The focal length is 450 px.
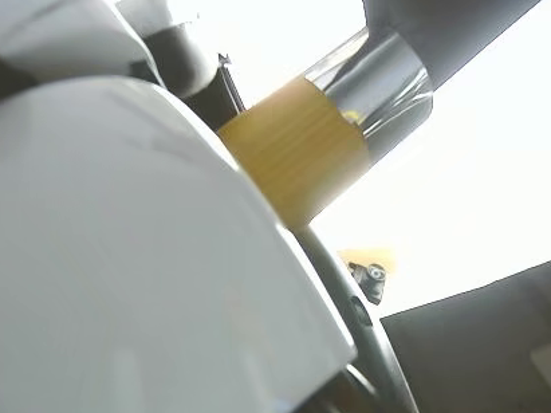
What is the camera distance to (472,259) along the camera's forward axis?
2.299ft

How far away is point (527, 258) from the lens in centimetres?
71.6

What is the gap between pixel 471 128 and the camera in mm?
538

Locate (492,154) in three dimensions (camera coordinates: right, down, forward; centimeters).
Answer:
(28.7, -6.9, 57.0)

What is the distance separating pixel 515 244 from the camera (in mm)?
689

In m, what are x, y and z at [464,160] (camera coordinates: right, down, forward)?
(0.248, -0.061, 0.571)

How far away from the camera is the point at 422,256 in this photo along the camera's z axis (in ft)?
2.231

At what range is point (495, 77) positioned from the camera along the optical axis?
1.625 feet

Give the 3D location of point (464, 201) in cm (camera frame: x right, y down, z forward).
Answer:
(27.0, -0.7, 61.6)

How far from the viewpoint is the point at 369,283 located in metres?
0.423

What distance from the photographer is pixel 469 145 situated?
1.820 feet

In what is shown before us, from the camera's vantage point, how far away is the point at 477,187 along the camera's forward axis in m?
0.602
